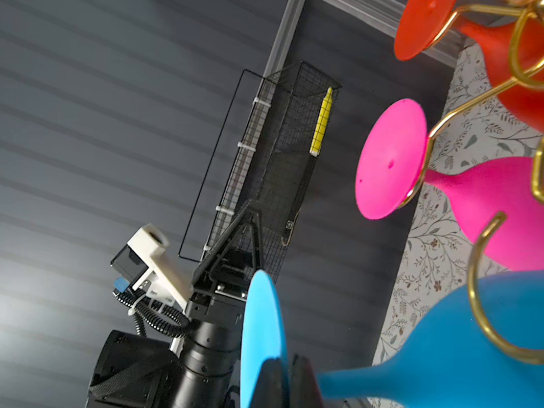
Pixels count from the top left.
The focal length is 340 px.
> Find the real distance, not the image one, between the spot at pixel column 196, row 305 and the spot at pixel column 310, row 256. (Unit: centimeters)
~45.2 cm.
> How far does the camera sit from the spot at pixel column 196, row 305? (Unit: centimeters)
~30.7 cm.
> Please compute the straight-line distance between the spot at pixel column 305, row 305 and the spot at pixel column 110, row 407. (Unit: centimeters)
~45.3 cm.
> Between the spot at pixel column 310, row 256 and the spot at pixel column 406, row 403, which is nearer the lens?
The spot at pixel column 406, row 403.
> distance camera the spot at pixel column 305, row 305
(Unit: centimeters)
~73.6 cm.
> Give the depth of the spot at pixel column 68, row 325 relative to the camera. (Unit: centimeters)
~65.4 cm.
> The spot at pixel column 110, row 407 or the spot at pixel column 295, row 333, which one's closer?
The spot at pixel column 110, row 407.
